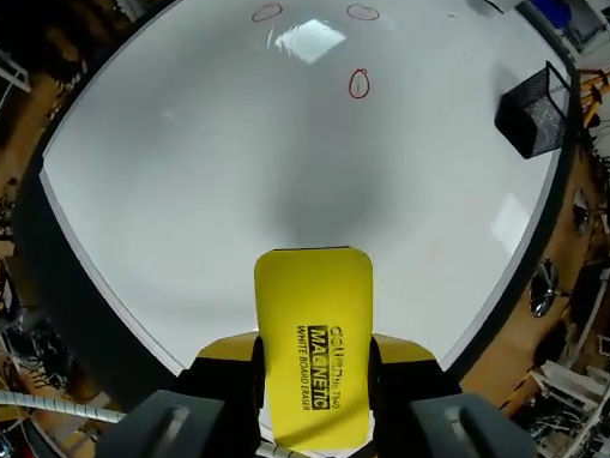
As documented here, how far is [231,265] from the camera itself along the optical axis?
0.700 ft

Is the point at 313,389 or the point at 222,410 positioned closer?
the point at 222,410

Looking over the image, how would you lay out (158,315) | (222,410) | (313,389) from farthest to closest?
(158,315) → (313,389) → (222,410)

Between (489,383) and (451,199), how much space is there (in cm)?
26.8

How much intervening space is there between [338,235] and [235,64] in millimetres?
207

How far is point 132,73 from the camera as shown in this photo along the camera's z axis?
0.22 m

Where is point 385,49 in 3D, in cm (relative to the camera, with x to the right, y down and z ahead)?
(8.8, -20.3, 22.3)

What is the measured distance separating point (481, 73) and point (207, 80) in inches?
13.29

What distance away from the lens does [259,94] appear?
0.22 metres

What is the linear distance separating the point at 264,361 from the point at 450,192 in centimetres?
22.4

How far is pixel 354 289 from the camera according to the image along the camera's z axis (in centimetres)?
9.1

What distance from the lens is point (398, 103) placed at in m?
0.22

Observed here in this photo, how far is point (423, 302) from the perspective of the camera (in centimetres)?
21.6

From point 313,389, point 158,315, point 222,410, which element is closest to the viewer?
point 222,410

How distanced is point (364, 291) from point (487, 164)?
24.2 cm

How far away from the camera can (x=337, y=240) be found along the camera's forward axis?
21.6 centimetres

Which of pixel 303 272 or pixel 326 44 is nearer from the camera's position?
pixel 303 272

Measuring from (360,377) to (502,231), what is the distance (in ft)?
0.81

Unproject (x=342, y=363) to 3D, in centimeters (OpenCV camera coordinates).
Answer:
(1.4, 5.2, 8.7)

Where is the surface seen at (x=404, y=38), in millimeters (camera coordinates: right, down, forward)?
(117, -230, 224)

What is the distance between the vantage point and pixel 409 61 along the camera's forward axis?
22.3 cm

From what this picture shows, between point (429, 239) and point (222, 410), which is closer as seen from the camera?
point (222, 410)

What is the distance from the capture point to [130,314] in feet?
0.69
